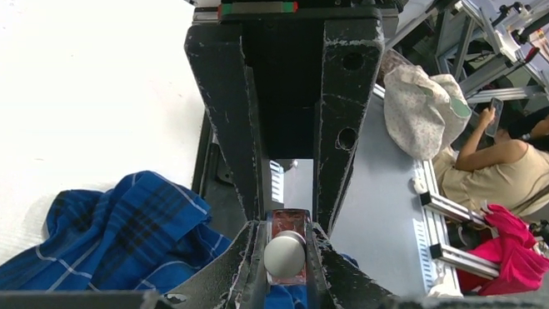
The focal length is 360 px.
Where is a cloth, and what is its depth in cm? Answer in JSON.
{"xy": [426, 109], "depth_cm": 77.8}
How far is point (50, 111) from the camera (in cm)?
40.7
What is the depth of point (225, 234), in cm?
47.5
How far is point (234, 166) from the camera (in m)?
0.160
